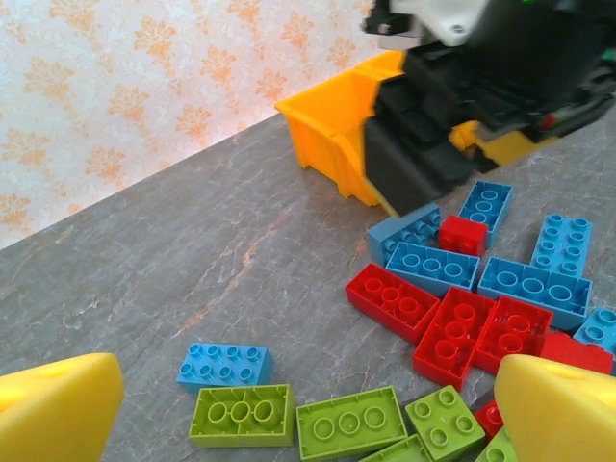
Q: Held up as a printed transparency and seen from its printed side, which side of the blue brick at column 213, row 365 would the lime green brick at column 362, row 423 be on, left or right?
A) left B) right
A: B)
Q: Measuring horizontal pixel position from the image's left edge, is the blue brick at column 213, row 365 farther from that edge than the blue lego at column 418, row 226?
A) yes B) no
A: B)
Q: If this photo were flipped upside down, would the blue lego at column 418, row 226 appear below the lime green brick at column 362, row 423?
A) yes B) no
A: A)
